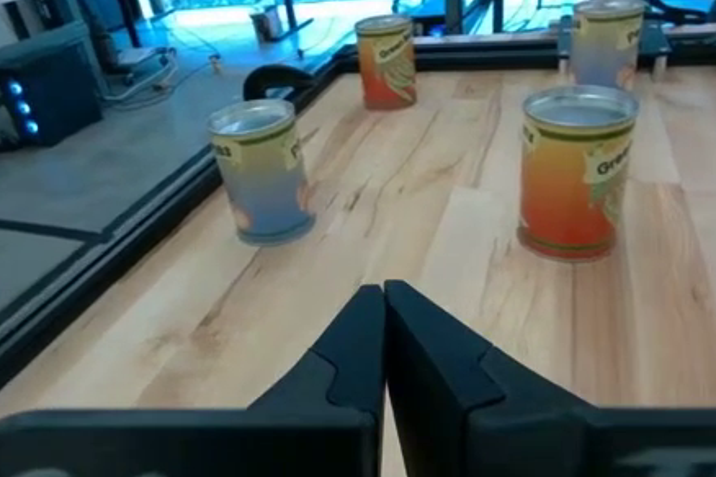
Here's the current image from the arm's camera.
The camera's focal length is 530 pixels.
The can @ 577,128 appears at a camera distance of 30.9 centimetres.
